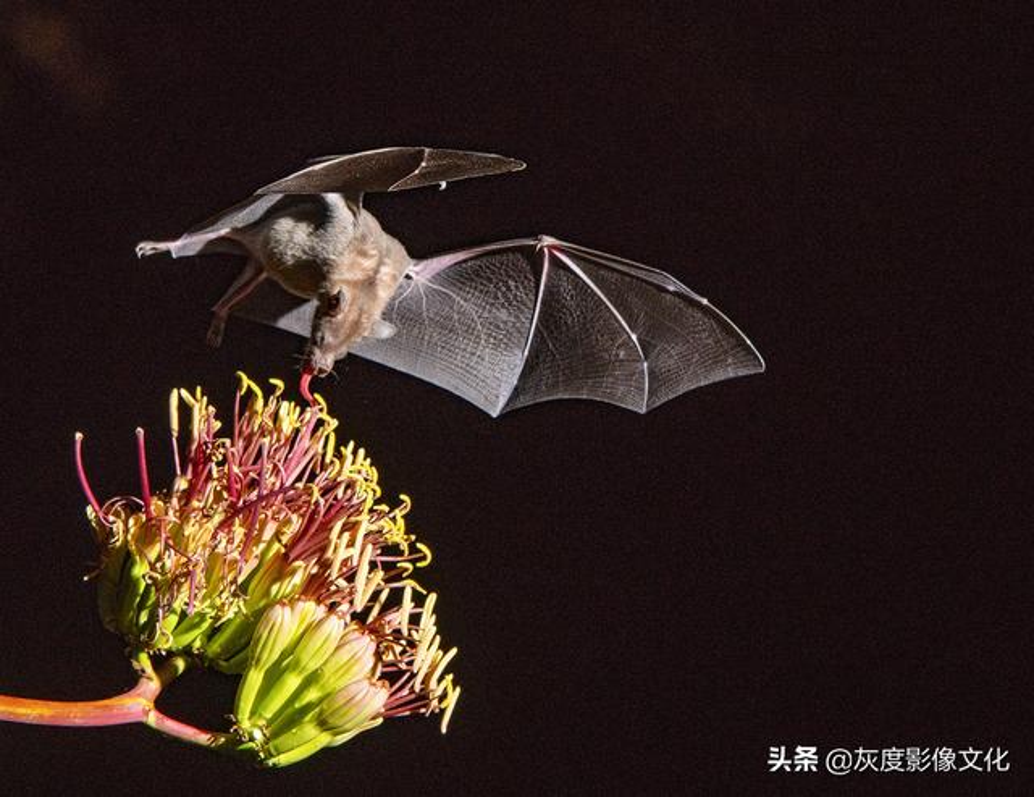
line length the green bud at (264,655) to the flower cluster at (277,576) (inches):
1.3
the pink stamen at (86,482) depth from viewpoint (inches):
27.3
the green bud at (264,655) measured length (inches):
1.7
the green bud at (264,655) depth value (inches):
26.9
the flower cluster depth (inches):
27.7
